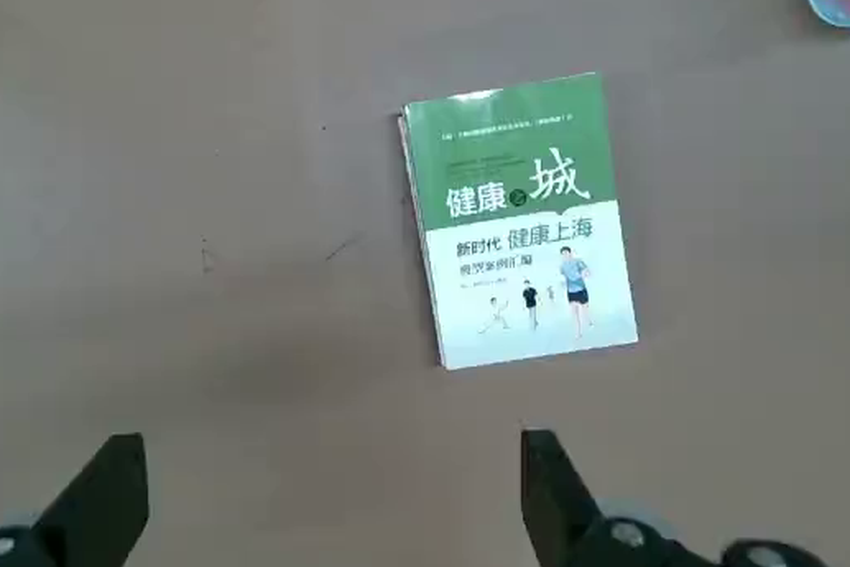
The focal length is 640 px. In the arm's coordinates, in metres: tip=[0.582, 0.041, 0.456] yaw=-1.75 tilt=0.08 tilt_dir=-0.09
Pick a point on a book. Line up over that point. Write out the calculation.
Book: at (512, 183)
Spot straight below the gripper: (370, 250)
Offset right in the picture ≈ 0.126 m
Offset up in the picture ≈ 0.062 m
Picture right, in the arm's axes = (cos(yaw), sin(yaw)) = (cos(-1.75), sin(-1.75)) = (-0.178, -0.984)
Picture up, in the arm's axes = (-sin(yaw), cos(yaw)) = (0.984, -0.178)
Move = offset right * picture right + offset up * picture up = 0.126 * (-0.178, -0.984) + 0.062 * (0.984, -0.178) = (0.039, -0.135) m
Goal = tip + move = (0.582, 0.041) + (0.039, -0.135) = (0.621, -0.094) m
Length of the move = sqrt(0.039^2 + (-0.135)^2) = 0.141 m
Lined up already (within 0.02 m)? 0.141 >= 0.02, so no
